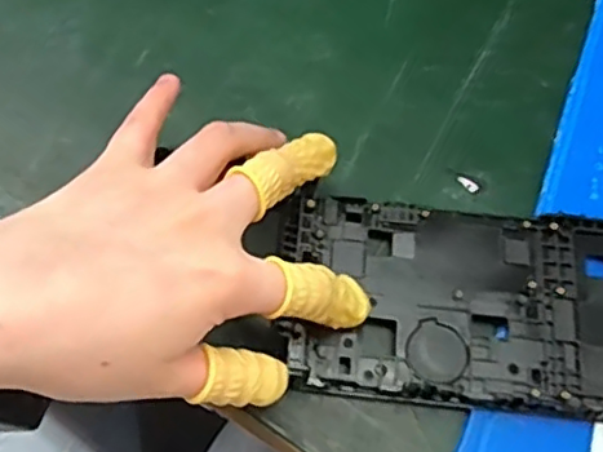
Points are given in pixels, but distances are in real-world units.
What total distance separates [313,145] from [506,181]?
0.310 feet

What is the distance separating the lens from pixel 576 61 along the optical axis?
0.353 metres

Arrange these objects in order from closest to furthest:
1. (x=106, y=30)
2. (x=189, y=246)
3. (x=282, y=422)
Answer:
(x=189, y=246) < (x=282, y=422) < (x=106, y=30)

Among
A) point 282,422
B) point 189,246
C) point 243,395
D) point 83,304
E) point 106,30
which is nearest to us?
point 83,304

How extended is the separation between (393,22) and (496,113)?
64mm

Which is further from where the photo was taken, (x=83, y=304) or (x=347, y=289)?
(x=347, y=289)

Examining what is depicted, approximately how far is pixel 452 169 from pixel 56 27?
0.188 meters

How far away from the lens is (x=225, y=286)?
8.92 inches

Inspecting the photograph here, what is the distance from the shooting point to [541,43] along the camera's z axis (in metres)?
0.360

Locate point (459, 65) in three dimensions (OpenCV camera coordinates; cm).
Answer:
(7.0, -7.3, 35.2)

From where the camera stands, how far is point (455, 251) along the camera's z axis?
30.5 centimetres

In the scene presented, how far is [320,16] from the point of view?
0.354 metres

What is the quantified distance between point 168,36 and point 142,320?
17.1 centimetres

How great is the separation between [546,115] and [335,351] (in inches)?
5.75

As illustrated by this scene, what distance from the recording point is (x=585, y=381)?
0.285m

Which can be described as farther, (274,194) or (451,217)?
(451,217)

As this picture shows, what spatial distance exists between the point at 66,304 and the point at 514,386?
0.544 feet

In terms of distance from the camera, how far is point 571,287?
29.9cm

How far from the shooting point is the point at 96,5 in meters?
0.344

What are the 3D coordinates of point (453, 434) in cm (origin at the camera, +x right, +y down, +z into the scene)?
(5.4, 7.5, 28.8)

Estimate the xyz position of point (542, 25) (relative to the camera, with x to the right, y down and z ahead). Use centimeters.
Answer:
(11.1, -9.4, 36.3)

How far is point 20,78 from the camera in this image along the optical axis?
0.327 meters

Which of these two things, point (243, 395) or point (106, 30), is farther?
point (106, 30)
